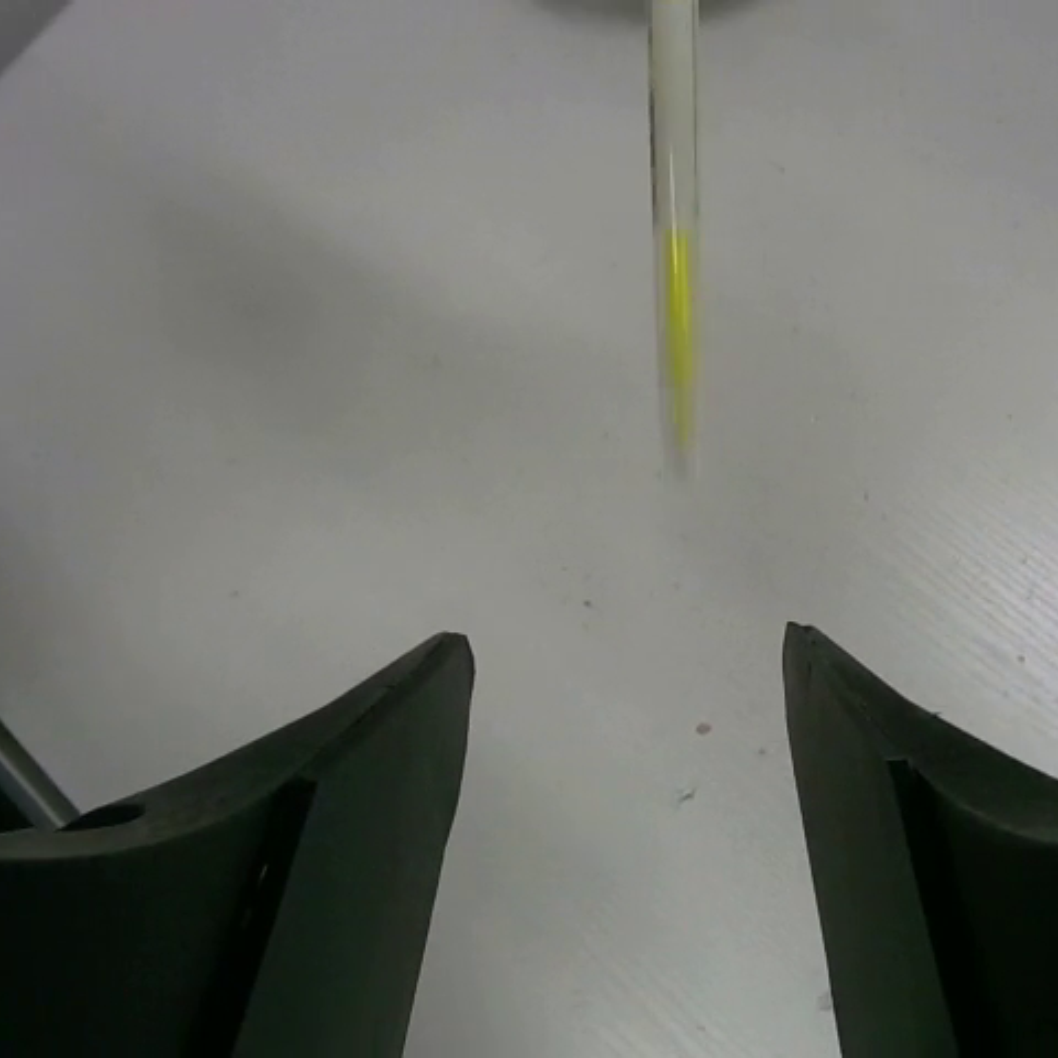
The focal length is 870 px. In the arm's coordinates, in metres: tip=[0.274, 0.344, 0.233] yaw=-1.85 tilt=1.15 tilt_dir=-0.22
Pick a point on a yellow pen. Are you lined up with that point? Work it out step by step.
Yellow pen: at (679, 111)
Spot straight below the gripper: (723, 723)
Error right in the image ~ -0.009 m
Error up in the image ~ 0.281 m
Image right, in the arm's axes = (cos(yaw), sin(yaw)) = (cos(-1.85), sin(-1.85)) = (-0.276, -0.961)
Image up, in the arm's axes = (-sin(yaw), cos(yaw)) = (0.961, -0.276)
Move = error right * image right + error up * image up = -0.009 * (-0.276, -0.961) + 0.281 * (0.961, -0.276) = (0.273, -0.069) m
New position = tip + move = (0.274, 0.344) + (0.273, -0.069) = (0.547, 0.275) m
Length of the move = sqrt(0.273**2 + (-0.069)**2) = 0.282 m
Lined up (within 0.02 m)? 0.282 >= 0.02, so no
